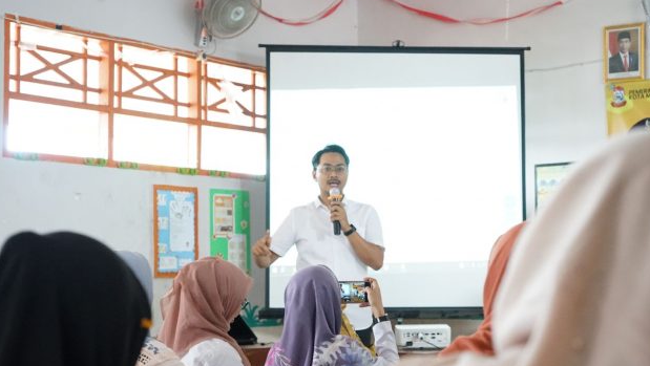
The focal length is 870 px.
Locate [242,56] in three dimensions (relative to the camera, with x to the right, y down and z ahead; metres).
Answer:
(-0.52, -0.79, 5.43)

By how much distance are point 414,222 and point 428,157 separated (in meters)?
0.40

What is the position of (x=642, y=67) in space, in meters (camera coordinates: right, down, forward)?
(1.86, -0.68, 5.11)

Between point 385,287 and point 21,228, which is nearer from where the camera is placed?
point 21,228

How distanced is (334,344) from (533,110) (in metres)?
3.08

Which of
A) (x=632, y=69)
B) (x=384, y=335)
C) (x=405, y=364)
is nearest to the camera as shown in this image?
(x=405, y=364)

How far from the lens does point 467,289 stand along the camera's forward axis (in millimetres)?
5153

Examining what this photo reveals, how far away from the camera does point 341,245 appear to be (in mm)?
4662

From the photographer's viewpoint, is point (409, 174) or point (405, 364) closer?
point (405, 364)

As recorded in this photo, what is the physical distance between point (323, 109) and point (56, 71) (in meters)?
1.55

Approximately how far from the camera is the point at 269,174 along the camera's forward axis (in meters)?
5.08

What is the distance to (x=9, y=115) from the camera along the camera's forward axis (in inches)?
169

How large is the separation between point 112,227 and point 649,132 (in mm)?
4105

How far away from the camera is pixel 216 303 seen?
3264 millimetres

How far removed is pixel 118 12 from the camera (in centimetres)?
480

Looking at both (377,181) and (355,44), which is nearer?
(377,181)

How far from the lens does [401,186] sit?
519cm

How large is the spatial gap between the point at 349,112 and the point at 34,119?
181 centimetres

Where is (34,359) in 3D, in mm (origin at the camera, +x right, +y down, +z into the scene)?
(-360, 218, 1071)

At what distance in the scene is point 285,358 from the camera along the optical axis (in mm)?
2908

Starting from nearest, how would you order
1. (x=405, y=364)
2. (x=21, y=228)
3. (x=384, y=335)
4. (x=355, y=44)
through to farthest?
(x=405, y=364) → (x=384, y=335) → (x=21, y=228) → (x=355, y=44)

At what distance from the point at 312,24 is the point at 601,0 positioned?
1.83m

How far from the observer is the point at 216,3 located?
5.14m
